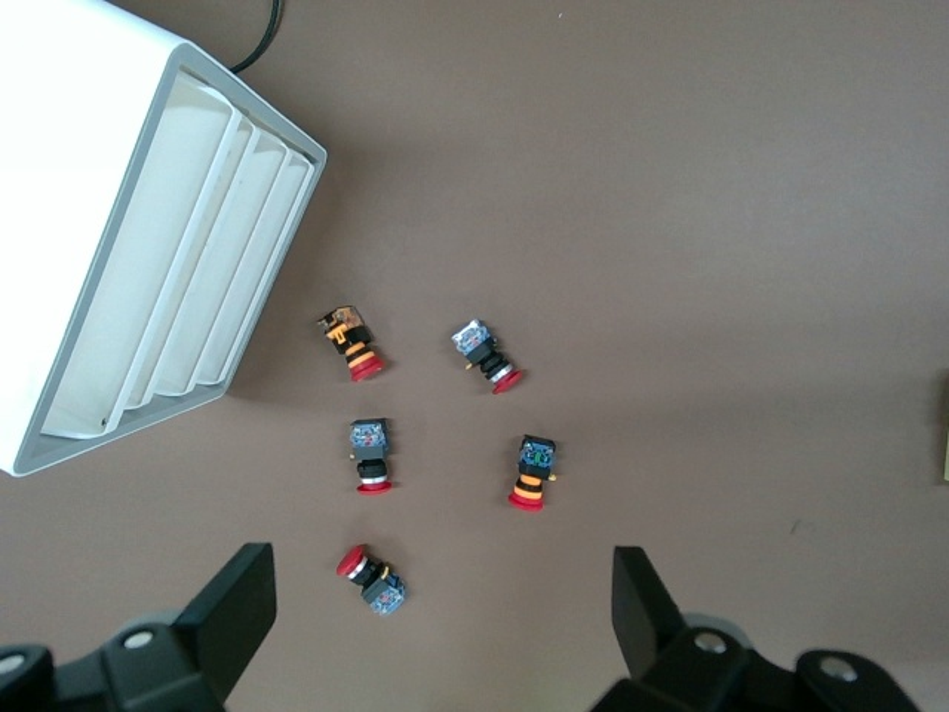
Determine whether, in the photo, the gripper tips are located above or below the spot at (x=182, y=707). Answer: Above.
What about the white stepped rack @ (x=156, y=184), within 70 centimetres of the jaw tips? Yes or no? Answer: Yes.
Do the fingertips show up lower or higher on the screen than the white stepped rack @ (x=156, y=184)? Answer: Lower.
